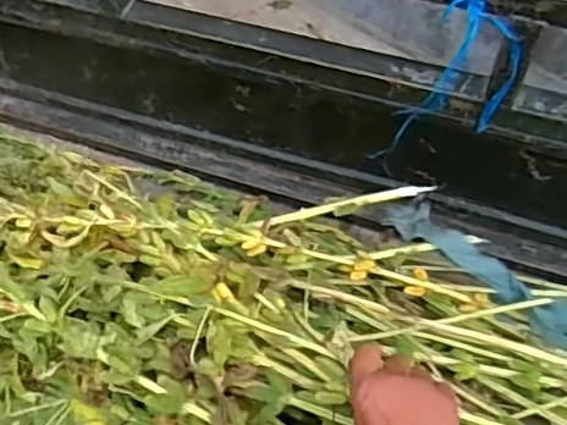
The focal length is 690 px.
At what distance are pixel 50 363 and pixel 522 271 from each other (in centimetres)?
61.1

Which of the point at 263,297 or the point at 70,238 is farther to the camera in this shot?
the point at 70,238

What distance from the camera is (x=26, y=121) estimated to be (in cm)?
105.4

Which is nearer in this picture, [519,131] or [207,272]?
[207,272]

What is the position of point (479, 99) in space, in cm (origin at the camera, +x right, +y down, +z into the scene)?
(19.7, -11.4, 70.9)

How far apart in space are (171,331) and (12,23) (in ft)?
1.620

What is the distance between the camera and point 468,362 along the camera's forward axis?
769 mm

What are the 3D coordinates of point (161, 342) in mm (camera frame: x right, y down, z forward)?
(-119, 128, 664)

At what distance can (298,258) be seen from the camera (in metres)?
0.760

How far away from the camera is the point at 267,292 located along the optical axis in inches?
25.66

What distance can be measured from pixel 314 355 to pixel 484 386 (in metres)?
0.288

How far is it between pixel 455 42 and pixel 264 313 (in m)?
1.294

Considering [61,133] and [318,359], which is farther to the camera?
[61,133]

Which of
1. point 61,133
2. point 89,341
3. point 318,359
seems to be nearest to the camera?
point 318,359

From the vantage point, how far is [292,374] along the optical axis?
61.5 cm

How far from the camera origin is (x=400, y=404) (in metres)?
0.532

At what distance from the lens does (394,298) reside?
0.859 metres

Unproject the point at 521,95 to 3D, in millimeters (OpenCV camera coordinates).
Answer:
(240, -118, 717)

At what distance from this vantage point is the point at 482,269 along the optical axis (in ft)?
2.669

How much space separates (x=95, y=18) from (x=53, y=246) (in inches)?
10.93

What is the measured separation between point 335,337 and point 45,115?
656 mm

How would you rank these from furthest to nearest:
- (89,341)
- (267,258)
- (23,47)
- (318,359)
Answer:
1. (23,47)
2. (267,258)
3. (89,341)
4. (318,359)

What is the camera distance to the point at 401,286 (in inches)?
32.27
